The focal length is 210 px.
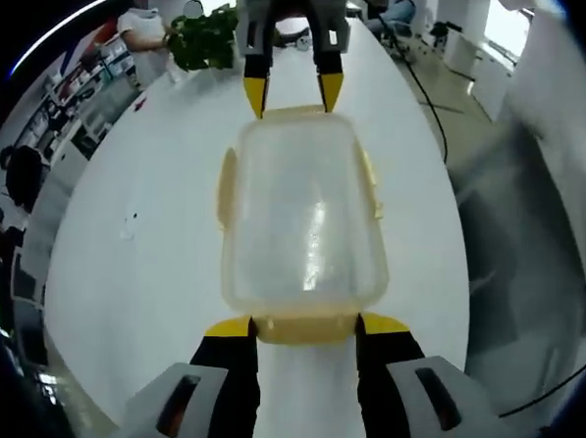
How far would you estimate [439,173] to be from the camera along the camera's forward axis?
290mm

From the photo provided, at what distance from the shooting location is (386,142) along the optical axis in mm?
332

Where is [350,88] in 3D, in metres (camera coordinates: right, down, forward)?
(0.138, -0.323, 0.427)

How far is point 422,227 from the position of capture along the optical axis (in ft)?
0.836

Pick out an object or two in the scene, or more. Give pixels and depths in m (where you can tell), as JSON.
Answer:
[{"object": "white table", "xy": [133, 277], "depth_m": 0.276}, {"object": "yellow end latch", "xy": [304, 327], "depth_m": 0.109}, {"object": "clear container", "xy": [303, 219]}]

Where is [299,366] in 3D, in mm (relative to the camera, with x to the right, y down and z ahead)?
(6, 173, 199)

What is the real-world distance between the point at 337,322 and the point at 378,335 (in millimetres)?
35

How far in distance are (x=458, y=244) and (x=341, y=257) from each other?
8.07 inches

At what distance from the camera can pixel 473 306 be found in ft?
0.651

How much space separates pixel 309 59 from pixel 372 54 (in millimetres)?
249

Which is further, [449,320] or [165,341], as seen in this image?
[165,341]

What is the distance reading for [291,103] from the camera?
41.8 centimetres

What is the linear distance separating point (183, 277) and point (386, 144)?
40.1 centimetres

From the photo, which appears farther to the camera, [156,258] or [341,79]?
[156,258]

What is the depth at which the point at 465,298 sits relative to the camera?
19.8 cm

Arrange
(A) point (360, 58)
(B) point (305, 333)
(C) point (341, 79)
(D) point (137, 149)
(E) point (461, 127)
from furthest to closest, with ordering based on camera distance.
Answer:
1. (E) point (461, 127)
2. (A) point (360, 58)
3. (D) point (137, 149)
4. (C) point (341, 79)
5. (B) point (305, 333)

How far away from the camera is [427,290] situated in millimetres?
216

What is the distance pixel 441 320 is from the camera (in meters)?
0.194
